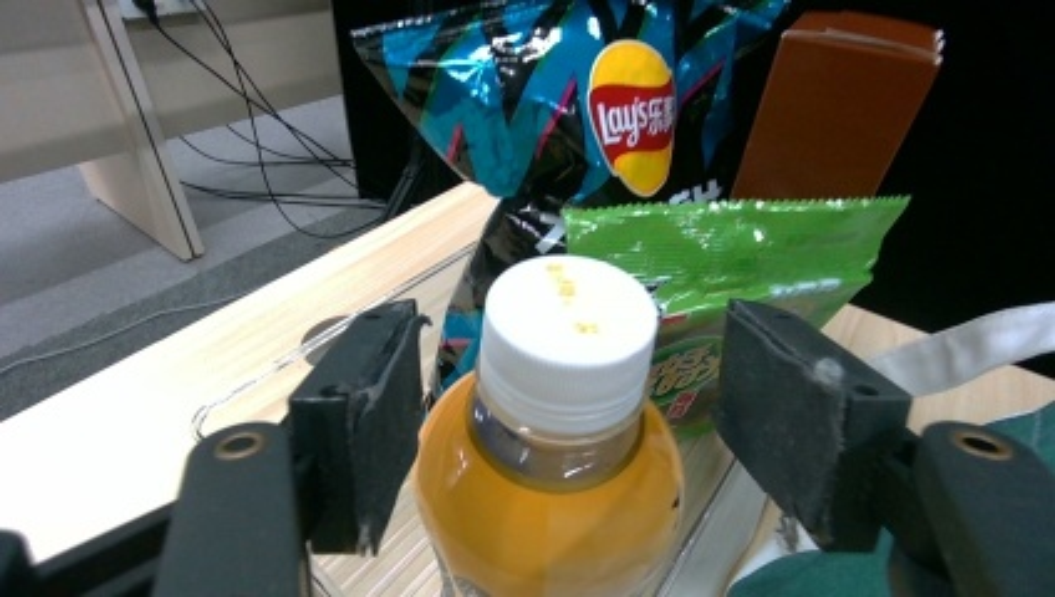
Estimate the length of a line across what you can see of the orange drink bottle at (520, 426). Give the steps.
Real span ≈ 4.2 cm
Edges: (424, 426), (665, 426)
Apparent span = 665 - 424 = 241 px
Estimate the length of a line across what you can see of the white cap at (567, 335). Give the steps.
Real span ≈ 2.9 cm
Edges: (554, 431), (579, 256)
Apparent span = sqrt((579 - 554)^2 + (431 - 256)^2) = 177 px
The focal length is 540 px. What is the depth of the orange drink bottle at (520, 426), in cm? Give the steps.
Distance from the camera = focal length * real span / apparent span = 540 * 4.2 / 241 = 9.4 cm
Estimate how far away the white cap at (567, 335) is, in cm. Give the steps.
Distance from the camera = focal length * real span / apparent span = 540 * 2.9 / 177 = 8.8 cm
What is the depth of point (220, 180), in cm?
181.9
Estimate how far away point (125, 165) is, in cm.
136.2
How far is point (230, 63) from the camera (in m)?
1.303
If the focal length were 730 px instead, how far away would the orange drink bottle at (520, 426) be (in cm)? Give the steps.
Distance from the camera = focal length * real span / apparent span = 730 * 4.2 / 241 = 12.7 cm
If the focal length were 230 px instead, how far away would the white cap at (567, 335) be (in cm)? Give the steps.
Distance from the camera = focal length * real span / apparent span = 230 * 2.9 / 177 = 3.8 cm
